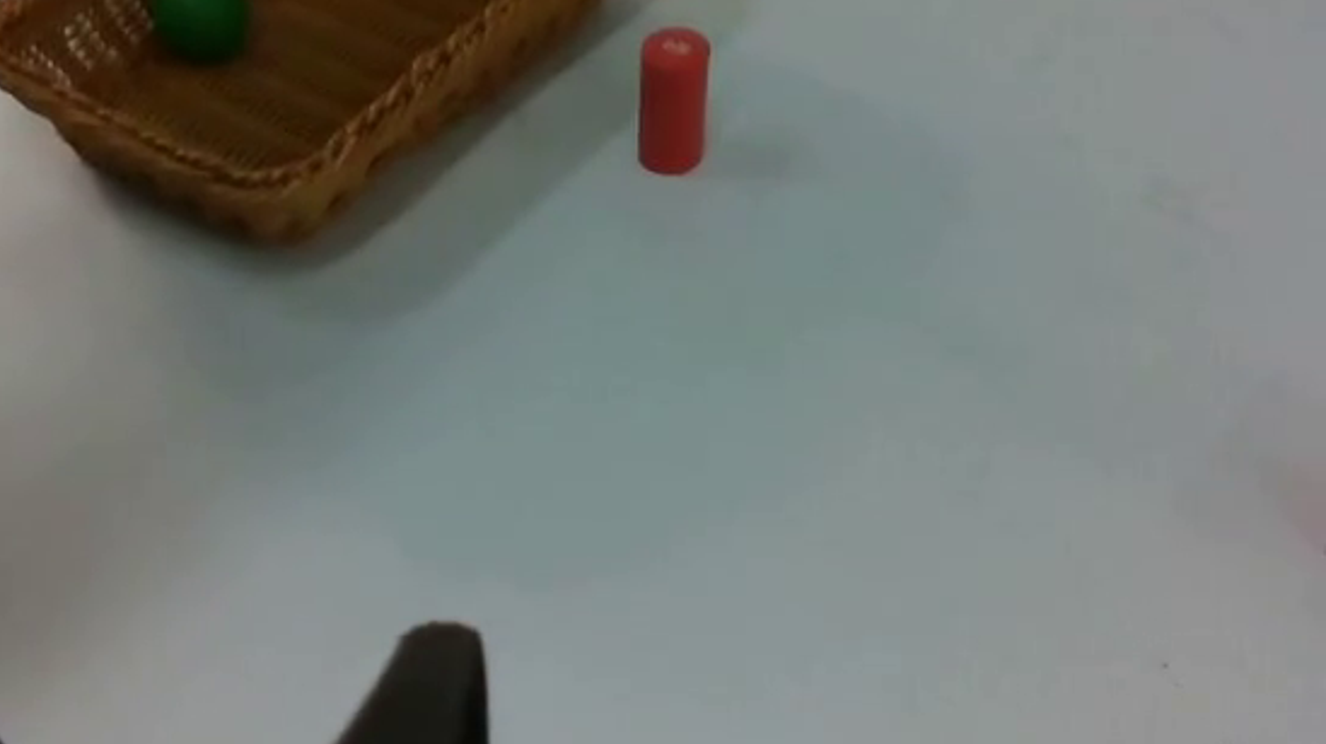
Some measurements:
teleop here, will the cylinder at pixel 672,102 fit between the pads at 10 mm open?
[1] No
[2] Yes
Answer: [1] No
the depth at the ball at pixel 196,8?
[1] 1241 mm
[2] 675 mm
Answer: [2] 675 mm
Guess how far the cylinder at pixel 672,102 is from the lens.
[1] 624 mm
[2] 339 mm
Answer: [1] 624 mm
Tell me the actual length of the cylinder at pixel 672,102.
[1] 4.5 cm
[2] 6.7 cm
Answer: [2] 6.7 cm
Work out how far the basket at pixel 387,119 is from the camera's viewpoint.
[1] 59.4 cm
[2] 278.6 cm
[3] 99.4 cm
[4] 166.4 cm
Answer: [1] 59.4 cm
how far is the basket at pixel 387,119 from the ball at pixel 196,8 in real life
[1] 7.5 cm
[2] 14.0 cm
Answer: [2] 14.0 cm
